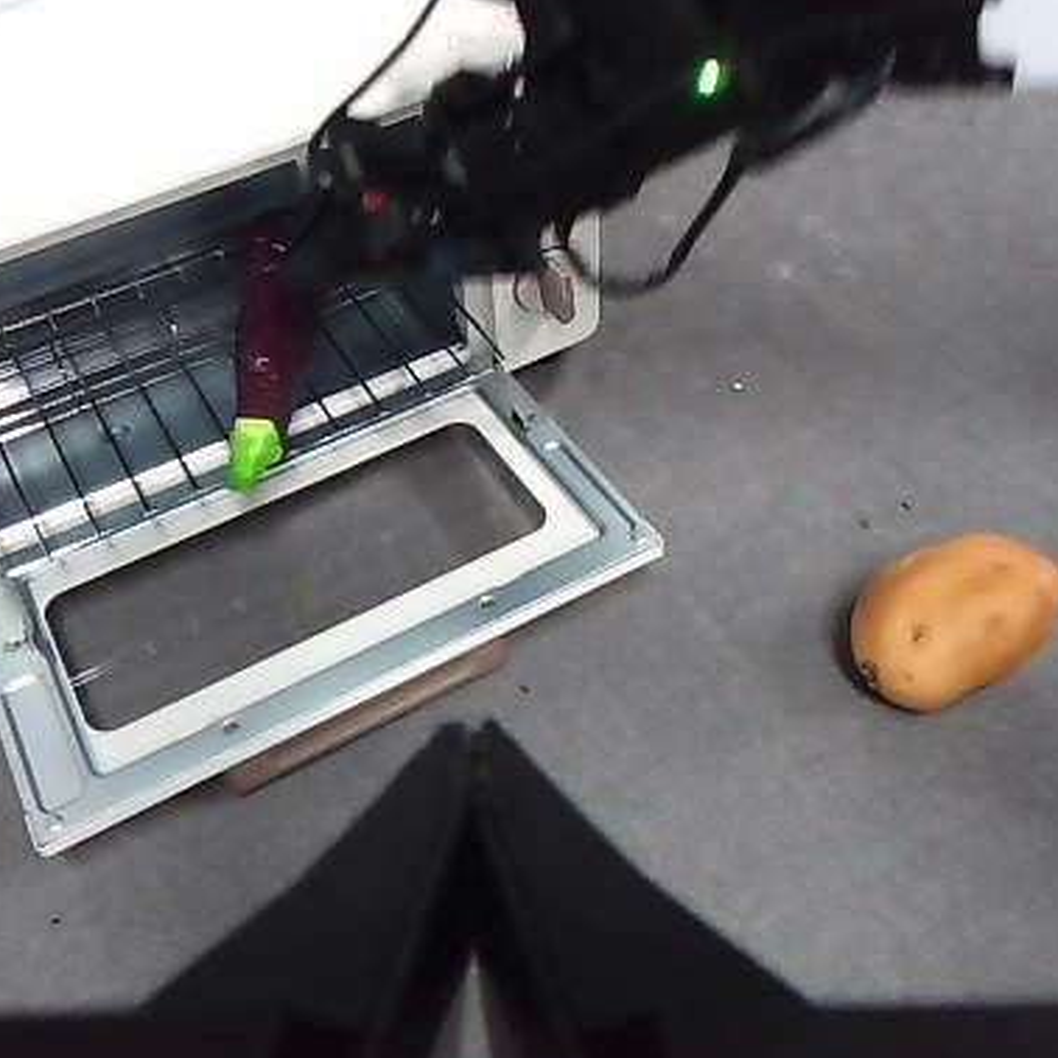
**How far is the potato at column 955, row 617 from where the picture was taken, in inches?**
About 20.4in.

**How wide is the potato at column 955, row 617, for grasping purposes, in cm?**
Looks like 6.1cm.

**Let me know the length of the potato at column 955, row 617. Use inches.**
About 3.6in, I think.

